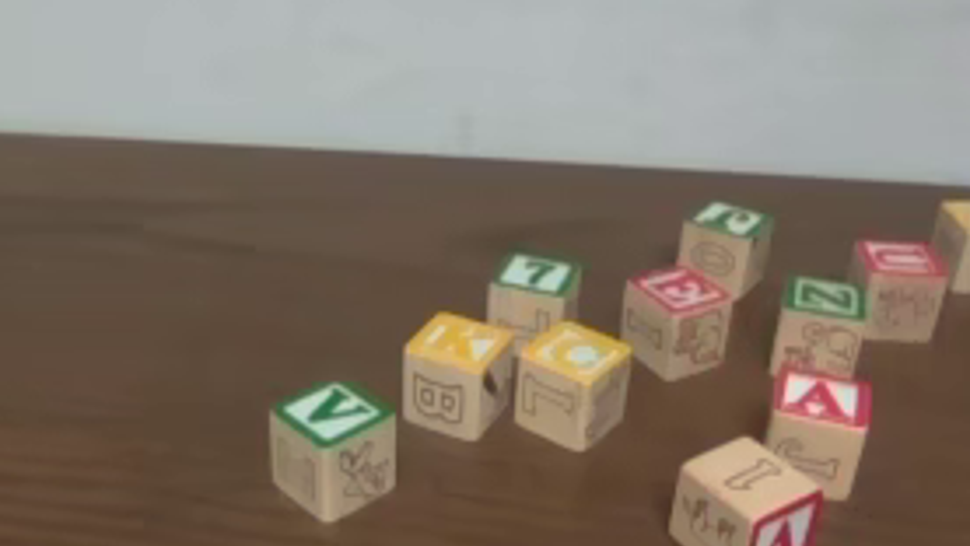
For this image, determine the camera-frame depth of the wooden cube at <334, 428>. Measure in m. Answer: 0.356 metres, roughly.
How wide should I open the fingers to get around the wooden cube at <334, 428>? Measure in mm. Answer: About 39 millimetres across.
